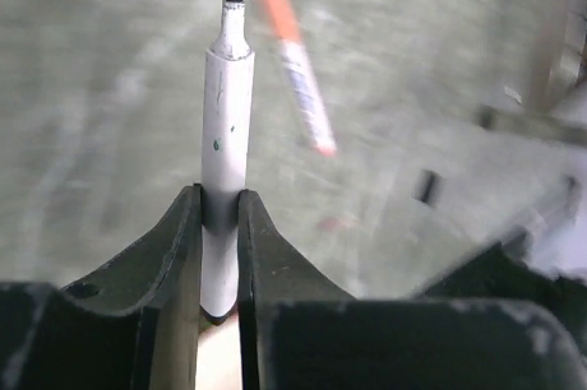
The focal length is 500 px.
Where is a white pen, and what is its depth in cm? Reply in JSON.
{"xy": [230, 57], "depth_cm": 12.4}
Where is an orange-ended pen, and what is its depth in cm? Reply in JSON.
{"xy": [276, 3], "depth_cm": 29.3}
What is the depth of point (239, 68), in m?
0.12
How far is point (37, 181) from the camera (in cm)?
23.3
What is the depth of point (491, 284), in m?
0.60
